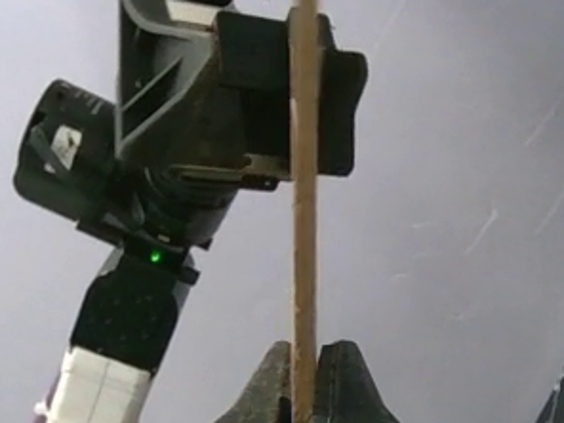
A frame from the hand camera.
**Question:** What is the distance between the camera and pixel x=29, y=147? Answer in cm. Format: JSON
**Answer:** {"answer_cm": 48.2}

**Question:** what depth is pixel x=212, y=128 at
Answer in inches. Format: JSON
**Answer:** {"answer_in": 14.5}

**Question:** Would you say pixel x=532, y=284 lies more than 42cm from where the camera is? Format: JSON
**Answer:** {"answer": true}

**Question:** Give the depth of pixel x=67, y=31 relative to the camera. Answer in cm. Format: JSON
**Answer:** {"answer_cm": 84.2}

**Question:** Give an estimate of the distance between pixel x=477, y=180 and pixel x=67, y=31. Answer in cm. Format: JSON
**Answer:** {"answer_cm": 43.8}

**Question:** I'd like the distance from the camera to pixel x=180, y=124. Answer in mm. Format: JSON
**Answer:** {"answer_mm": 365}

